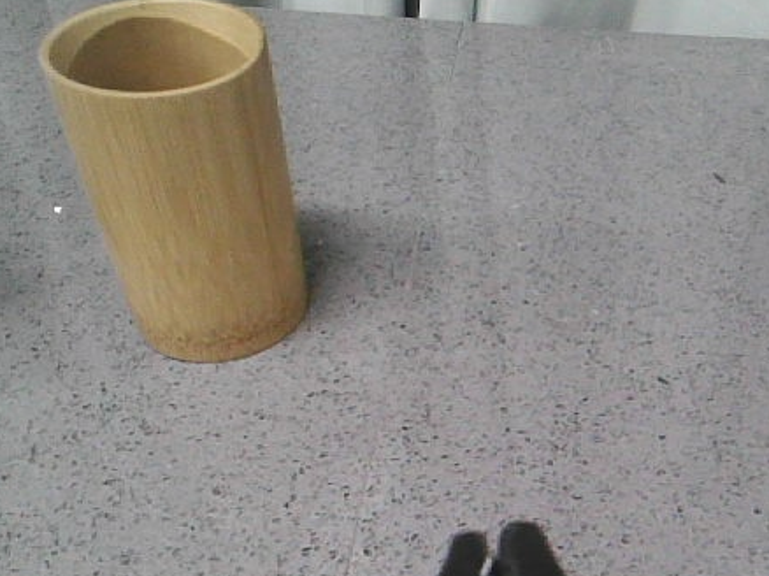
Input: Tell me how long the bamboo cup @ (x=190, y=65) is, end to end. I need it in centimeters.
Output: 14.8 cm.
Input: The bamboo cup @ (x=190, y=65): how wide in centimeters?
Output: 7.4 cm.
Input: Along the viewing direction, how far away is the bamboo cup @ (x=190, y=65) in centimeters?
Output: 35.8 cm.
